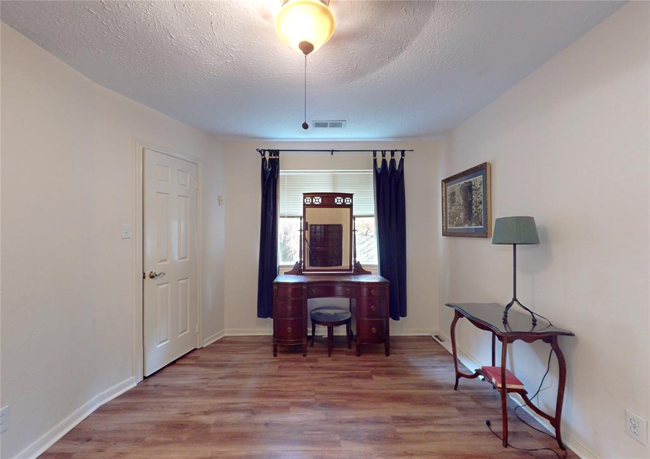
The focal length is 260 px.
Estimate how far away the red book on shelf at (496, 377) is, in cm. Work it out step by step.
Opposite edges: (482, 366), (523, 388)
True span: about 31.8 cm
Span in the image = sqrt((523 - 482)^2 + (388 - 366)^2) = 47 px
Distance = focal length * true span / span in the image = 260 * 31.8 / 47 = 175.9 cm
